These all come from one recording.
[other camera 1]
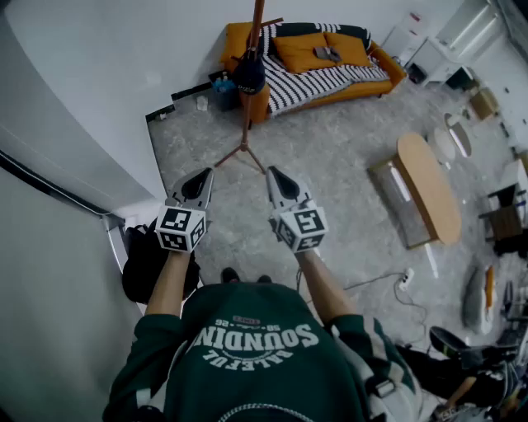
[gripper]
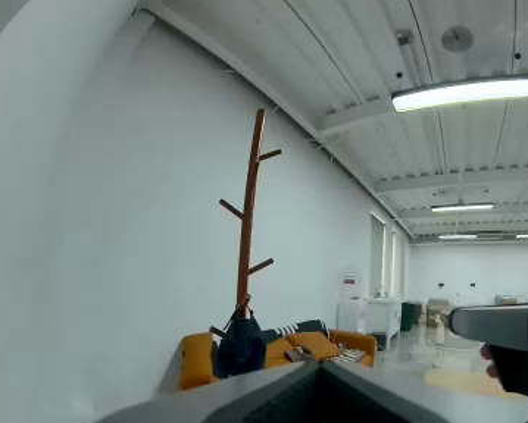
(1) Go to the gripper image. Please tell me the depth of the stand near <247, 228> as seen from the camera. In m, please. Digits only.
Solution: 0.69
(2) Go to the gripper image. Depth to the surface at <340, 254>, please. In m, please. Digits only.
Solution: 2.48
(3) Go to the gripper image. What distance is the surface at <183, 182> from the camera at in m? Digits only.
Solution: 1.41
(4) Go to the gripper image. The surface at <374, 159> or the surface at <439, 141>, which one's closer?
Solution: surface at <439, 141>
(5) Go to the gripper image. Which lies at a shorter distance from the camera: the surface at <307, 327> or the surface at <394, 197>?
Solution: surface at <307, 327>
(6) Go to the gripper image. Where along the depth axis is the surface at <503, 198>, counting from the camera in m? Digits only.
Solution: 2.48
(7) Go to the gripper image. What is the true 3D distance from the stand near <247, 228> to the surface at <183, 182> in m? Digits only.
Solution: 0.88
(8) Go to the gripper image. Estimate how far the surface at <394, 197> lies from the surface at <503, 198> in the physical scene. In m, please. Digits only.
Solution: 2.00
